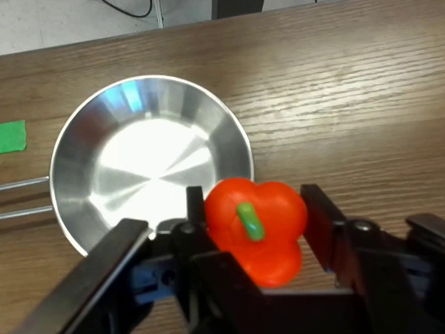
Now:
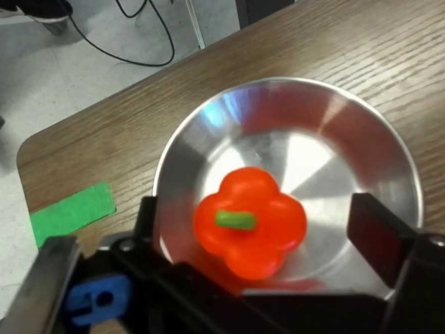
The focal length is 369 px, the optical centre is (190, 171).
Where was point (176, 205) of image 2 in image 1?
[73, 159]
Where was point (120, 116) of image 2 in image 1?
[51, 69]
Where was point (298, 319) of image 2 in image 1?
on the gripper
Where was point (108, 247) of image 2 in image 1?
on the gripper
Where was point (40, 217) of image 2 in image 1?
out of view
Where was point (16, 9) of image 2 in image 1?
out of view
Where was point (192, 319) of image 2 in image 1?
on the gripper
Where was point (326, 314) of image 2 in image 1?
on the gripper
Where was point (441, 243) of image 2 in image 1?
on the gripper
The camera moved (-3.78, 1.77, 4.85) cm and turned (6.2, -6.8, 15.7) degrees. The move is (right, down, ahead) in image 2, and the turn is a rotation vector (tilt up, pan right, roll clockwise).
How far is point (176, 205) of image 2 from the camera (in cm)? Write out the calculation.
Match in image 1: (73, 159)
Lens distortion: small
With the camera's turn undone = (73, 159) rotated by (-6.2, 6.8, -15.7) degrees = (125, 224)
Disparity in x = 125 - 176 = -51 px
Pixels from centre = 125 - 190 = -65 px
Depth = (focal length * move right - pixels from centre * move ahead) / disparity = (369 * (-3.78) - (-65) * 4.85) / (-51) = (-1394.82 - (-315.25)) / (-51) = -1079.57 / (-51) = 21.2 cm
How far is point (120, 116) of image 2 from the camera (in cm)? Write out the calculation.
Match in image 1: (51, 69)
Lens distortion: small
With the camera's turn undone = (51, 69) rotated by (-6.2, 6.8, -15.7) degrees = (85, 146)
Disparity in x = 85 - 120 = -35 px
Pixels from centre = 85 - 190 = -105 px
Depth = (focal length * move right - pixels from centre * move ahead) / disparity = (369 * (-3.78) - (-105) * 4.85) / (-35) = (-1394.82 - (-509.25)) / (-35) = -885.57 / (-35) = 25.3 cm
